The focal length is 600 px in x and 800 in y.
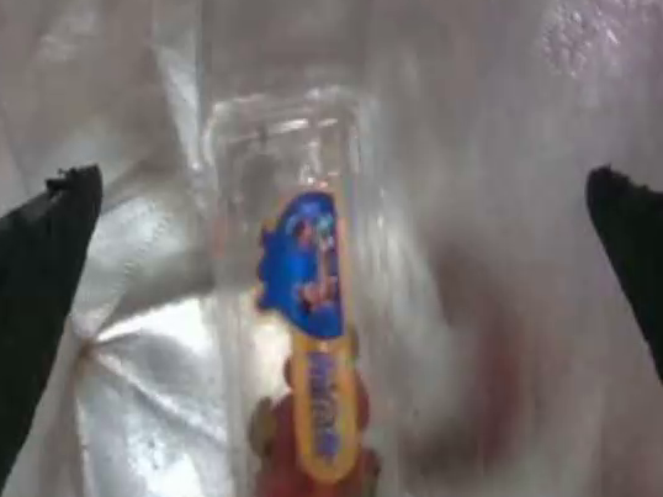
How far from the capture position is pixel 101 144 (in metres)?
0.33

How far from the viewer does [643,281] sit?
11.2 centimetres

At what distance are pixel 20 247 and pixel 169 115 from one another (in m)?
0.26

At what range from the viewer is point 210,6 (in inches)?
12.06

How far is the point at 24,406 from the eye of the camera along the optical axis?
93 millimetres

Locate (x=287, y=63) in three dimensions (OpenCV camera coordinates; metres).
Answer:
(-0.025, -0.080, 0.344)

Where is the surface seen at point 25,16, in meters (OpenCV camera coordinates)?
(-0.134, -0.075, 0.252)

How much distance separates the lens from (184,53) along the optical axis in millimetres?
322

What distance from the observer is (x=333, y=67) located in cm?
35.4

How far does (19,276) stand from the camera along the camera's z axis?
9.0cm

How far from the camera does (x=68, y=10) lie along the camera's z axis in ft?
0.87

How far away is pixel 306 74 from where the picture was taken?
0.35 m

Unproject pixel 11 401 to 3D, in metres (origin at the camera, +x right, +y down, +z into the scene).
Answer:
(-0.048, 0.017, 0.089)
